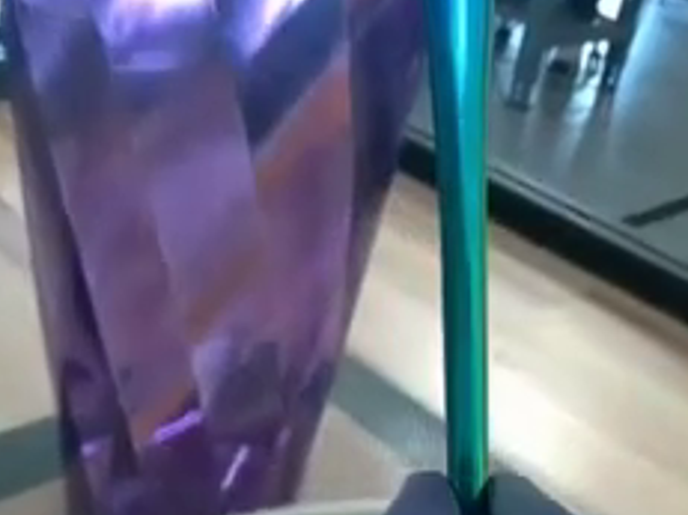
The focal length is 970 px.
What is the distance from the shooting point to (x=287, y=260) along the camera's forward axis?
0.201 meters

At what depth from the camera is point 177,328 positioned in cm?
20.1

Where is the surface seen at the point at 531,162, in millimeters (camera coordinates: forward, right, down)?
(2876, 558, -277)

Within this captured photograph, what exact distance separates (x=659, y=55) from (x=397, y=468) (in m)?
4.266

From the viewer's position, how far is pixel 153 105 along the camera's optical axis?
0.572ft

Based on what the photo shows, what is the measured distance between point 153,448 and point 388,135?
0.287 feet

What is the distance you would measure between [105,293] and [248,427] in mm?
49

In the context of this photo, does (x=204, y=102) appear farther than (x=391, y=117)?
No

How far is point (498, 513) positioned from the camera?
0.297ft

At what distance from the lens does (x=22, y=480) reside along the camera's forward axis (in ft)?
0.863

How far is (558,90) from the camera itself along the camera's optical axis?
3.556 metres

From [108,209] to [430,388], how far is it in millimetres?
171

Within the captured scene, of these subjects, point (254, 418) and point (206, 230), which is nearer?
point (206, 230)

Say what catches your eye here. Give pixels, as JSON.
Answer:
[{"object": "teal utensil", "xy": [457, 165]}]

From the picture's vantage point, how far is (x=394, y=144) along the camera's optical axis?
0.208 meters

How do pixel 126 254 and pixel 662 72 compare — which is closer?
pixel 126 254

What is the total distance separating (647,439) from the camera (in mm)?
322

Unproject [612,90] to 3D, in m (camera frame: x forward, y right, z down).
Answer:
(3.659, 1.010, -0.621)
